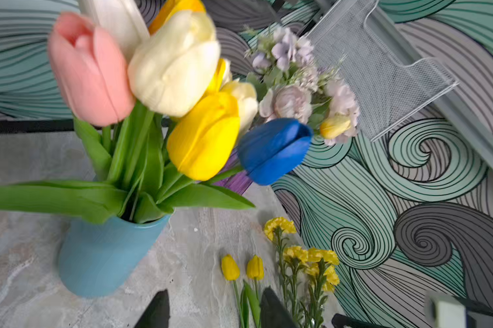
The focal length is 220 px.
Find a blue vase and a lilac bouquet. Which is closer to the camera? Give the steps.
Blue vase: pixel (103, 251), depth ~ 20.4 cm
Lilac bouquet: pixel (303, 92), depth ~ 27.1 cm
Compare the depths: 20.4 < 27.1
Closer: blue vase
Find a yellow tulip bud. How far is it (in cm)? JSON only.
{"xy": [230, 270], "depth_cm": 43.0}
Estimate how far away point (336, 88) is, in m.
0.365
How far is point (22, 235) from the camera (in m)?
0.306
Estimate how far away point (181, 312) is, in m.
0.365
